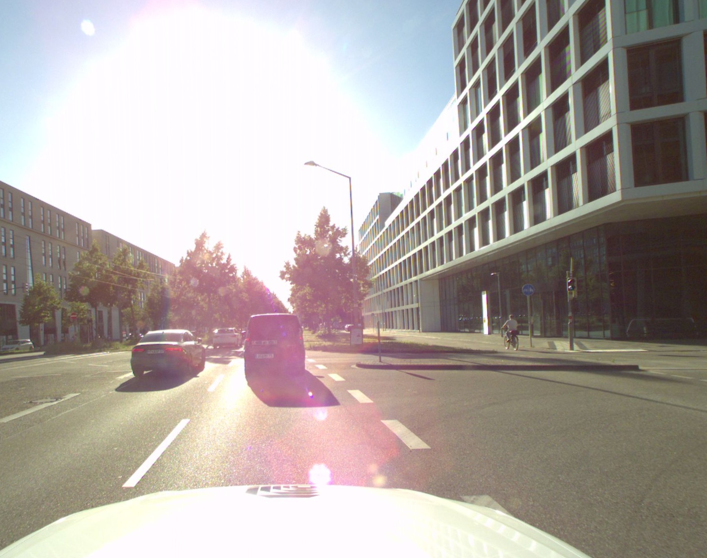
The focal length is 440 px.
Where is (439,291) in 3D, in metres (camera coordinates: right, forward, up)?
(9.93, 56.26, -1.70)

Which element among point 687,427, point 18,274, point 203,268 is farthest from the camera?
point 18,274

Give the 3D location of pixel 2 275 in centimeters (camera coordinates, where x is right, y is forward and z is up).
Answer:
(-5227, 5746, 88)

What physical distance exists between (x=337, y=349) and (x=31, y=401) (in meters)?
17.3

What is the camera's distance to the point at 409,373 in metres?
12.1

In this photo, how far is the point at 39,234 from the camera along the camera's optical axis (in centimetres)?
6781

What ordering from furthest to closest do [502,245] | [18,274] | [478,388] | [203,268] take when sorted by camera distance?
[18,274], [203,268], [502,245], [478,388]

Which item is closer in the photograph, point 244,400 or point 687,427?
point 687,427

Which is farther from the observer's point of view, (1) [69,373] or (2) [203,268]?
(2) [203,268]

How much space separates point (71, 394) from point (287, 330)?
5.52 m

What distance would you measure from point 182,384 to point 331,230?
105ft

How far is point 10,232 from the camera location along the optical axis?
60896mm

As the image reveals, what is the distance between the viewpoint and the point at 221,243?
3976 centimetres

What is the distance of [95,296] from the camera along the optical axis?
121ft

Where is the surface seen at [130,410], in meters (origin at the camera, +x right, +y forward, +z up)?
(-4.03, 7.17, -2.34)

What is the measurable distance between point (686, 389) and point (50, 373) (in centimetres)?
1729

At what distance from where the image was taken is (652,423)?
264 inches

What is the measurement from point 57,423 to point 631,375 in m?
12.3

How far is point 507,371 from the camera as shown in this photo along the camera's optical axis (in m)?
12.4

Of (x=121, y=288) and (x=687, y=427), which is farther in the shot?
(x=121, y=288)

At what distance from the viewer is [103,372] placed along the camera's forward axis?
13.5m

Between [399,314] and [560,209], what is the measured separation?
43120 millimetres

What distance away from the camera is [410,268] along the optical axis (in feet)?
204
